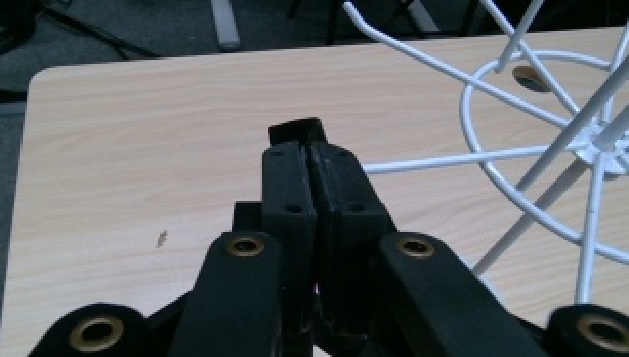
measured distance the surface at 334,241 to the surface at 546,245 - 36.6 centimetres
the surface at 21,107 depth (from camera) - 119.6 centimetres
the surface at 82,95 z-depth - 41.3 centimetres
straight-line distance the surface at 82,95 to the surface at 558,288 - 45.2 centimetres
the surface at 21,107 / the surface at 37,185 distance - 106.6 centimetres
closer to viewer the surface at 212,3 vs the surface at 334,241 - the surface at 334,241
